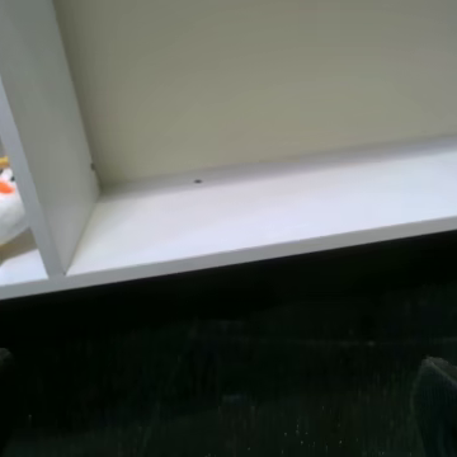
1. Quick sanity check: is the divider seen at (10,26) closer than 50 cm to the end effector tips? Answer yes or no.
Yes.
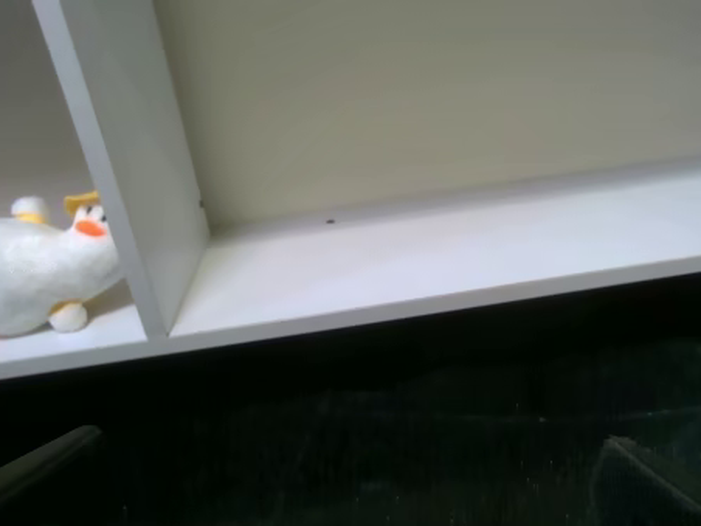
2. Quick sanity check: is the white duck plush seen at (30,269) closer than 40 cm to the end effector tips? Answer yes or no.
Yes.
